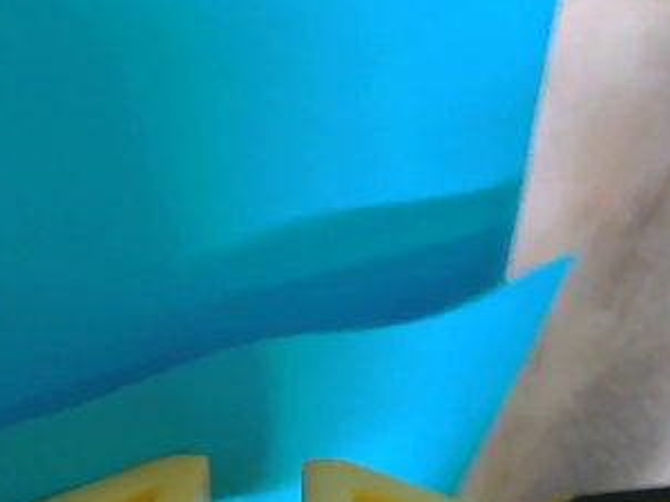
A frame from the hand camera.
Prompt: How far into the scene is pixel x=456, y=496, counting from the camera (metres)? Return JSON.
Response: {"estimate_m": 0.150}

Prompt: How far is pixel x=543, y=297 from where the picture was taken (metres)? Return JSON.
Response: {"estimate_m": 0.148}

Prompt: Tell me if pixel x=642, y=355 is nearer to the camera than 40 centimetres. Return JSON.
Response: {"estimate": true}

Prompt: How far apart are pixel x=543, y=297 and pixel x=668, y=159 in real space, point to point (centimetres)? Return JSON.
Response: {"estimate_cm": 3.9}

